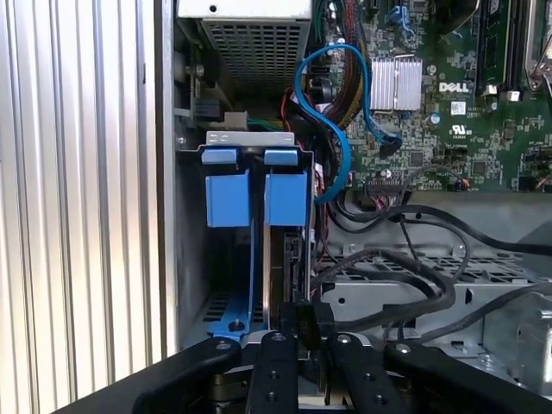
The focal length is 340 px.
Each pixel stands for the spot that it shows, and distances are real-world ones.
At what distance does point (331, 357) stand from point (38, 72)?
1.198 ft

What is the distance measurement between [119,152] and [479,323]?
1.094ft

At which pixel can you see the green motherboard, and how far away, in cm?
[432, 51], 29.4 cm

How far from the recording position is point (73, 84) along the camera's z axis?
318 millimetres

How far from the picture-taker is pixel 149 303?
340 millimetres

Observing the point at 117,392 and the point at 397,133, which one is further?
the point at 397,133

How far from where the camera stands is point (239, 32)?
0.169m

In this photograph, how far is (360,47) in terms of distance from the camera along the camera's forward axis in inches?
8.86

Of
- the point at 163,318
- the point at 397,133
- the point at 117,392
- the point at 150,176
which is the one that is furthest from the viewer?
the point at 150,176

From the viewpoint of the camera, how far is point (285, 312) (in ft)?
0.474

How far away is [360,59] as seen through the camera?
0.204 metres

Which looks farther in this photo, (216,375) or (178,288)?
(178,288)

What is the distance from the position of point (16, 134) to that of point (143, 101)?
0.126 metres

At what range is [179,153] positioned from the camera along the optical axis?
16.8 cm

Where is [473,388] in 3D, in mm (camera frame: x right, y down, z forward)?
(48, 43, 82)

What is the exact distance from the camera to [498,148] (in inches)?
11.96

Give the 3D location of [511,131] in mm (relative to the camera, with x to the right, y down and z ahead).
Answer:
(208, -71, 300)

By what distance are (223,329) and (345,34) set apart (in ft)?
0.681
